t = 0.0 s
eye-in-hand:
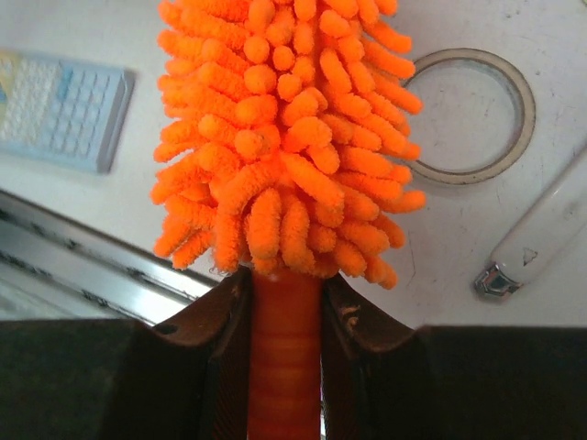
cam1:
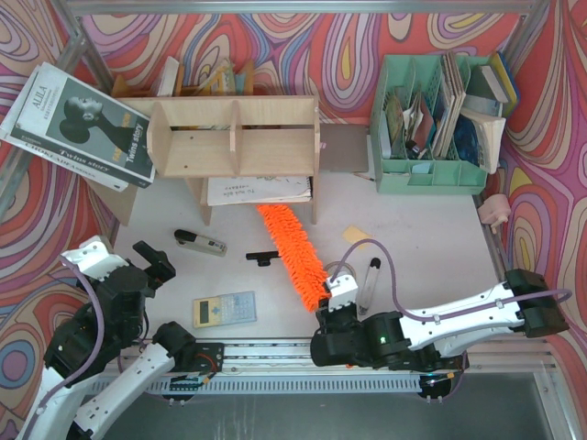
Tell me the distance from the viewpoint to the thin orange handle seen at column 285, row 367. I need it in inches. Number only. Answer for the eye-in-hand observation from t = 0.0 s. 4.3
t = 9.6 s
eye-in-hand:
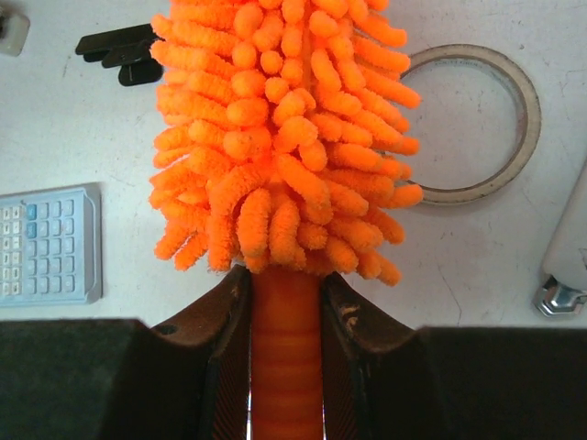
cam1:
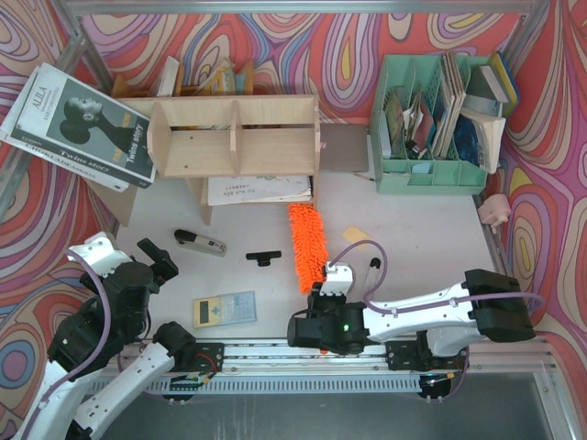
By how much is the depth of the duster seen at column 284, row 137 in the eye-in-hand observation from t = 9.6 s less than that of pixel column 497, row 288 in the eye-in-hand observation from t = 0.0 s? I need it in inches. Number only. 4.5
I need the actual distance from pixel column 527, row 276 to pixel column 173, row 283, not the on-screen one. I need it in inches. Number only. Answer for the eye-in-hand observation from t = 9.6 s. 8.4
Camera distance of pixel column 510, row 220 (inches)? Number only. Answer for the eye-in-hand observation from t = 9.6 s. 7.9
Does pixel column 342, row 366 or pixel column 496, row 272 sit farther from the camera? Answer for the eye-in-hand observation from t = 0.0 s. pixel column 496, row 272
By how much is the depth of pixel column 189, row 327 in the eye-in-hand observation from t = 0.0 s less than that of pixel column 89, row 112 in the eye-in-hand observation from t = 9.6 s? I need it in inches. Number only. 7.6
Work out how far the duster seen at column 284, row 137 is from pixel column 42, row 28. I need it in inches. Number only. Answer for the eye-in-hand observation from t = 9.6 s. 11.9
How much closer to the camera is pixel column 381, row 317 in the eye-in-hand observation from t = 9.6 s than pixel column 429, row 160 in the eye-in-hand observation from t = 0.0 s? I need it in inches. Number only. 6.0
